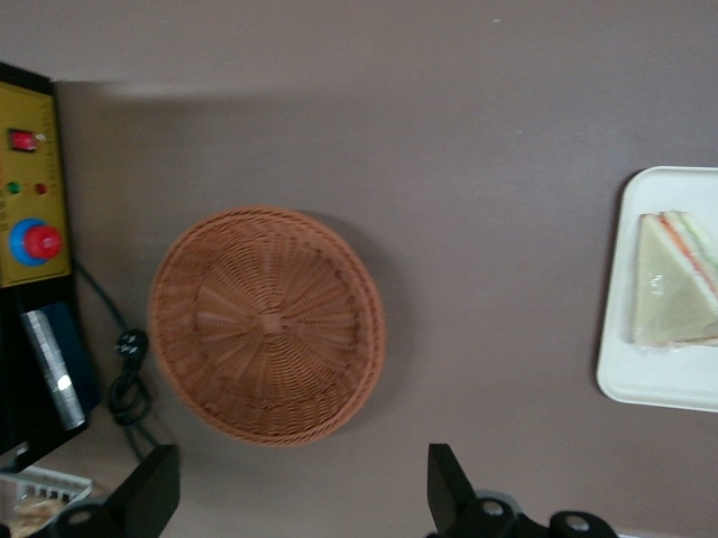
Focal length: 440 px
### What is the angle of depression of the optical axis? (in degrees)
77 degrees

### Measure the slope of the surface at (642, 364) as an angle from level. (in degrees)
0 degrees

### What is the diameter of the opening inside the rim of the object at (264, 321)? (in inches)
10.6 inches

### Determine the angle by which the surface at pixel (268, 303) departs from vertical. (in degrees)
89 degrees

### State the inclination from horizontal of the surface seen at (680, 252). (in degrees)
2 degrees

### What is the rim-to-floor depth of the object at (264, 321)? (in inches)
1.6 inches

